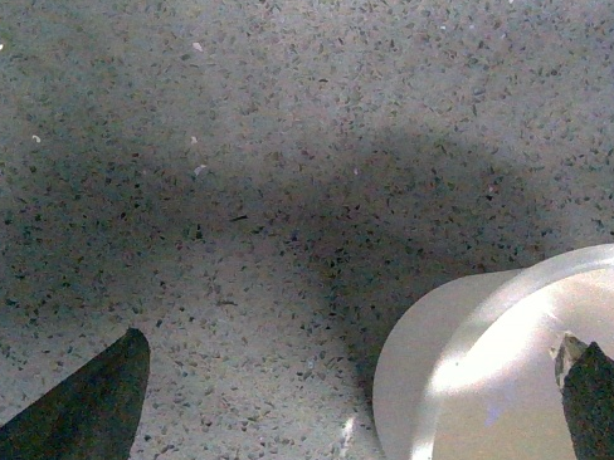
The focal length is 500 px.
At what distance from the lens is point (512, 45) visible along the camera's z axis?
7.63 inches

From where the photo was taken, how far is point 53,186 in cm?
18.0

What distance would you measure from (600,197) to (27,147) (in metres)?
0.211

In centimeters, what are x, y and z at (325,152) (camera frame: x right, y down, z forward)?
(0.7, -2.8, 18.4)

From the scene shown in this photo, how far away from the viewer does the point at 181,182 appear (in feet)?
0.595

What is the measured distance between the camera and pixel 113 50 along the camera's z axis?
19.0cm

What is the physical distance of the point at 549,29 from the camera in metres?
0.195

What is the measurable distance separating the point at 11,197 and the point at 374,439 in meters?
0.154

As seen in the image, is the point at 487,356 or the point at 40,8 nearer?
the point at 487,356

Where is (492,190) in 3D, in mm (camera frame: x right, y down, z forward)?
(68, -14, 183)

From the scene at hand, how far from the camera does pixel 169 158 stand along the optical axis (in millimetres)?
183

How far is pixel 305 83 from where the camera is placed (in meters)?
0.189

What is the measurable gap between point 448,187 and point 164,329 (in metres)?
0.113

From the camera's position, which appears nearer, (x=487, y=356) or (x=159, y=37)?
(x=487, y=356)

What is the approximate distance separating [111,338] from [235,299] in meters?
0.046

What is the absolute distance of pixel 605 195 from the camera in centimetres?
18.4

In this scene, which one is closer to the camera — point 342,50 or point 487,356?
point 487,356

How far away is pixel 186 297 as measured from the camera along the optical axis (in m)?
0.176

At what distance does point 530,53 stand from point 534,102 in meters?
0.020

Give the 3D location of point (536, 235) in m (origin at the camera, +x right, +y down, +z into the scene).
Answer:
(0.083, 0.002, 0.181)
